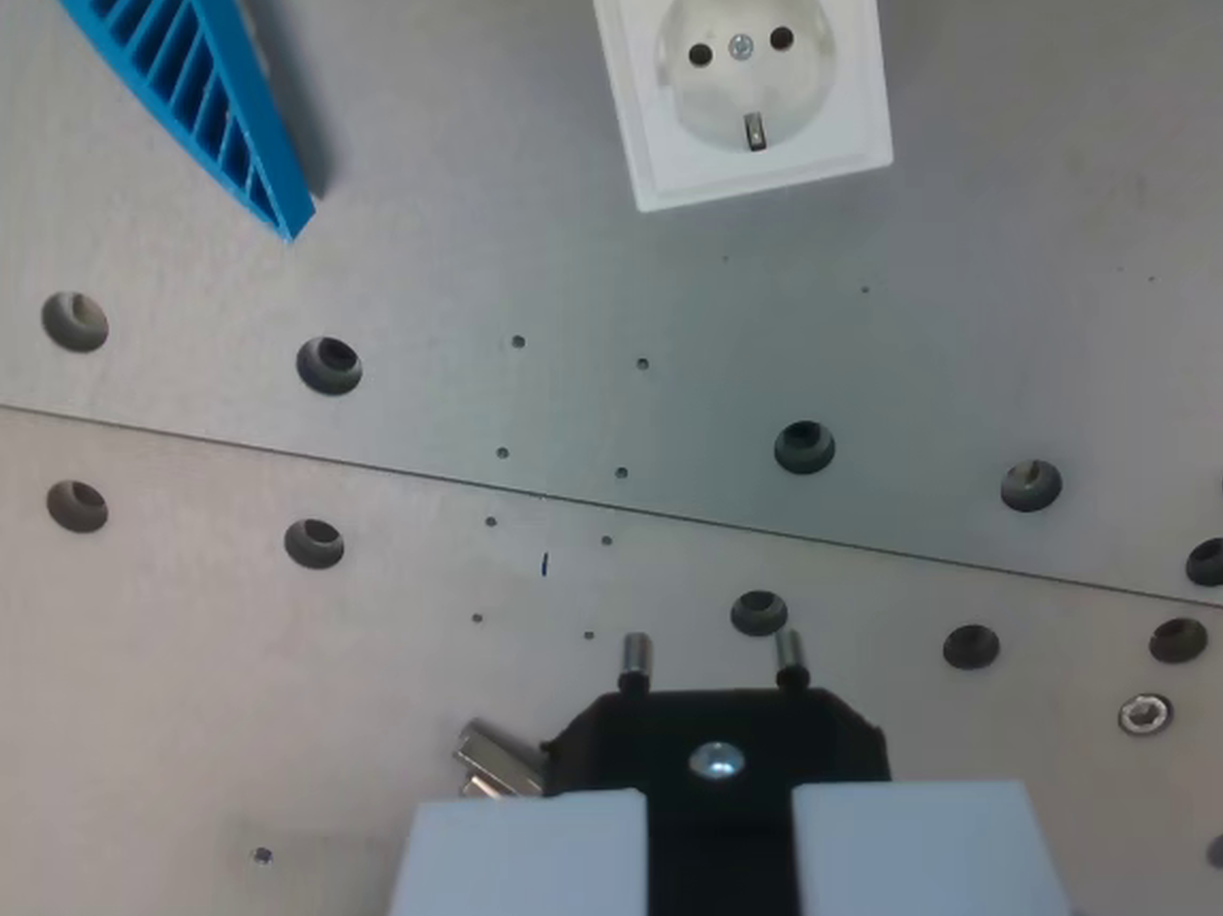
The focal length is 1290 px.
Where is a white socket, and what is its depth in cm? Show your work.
Pixel: (741, 54)
Endpoints: (612, 81), (879, 32)
Span in the image = √((879 - 612)² + (81 - 32)²) = 271 px
Actual span ≈ 5.9 cm
Distance from the camera = focal length · actual span / span in the image = 1290 · 5.9 / 271 = 28.1 cm
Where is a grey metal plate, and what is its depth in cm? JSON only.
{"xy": [1106, 253], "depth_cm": 35.9}
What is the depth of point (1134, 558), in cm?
40.6
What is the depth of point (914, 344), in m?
0.371
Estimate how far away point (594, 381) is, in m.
0.376
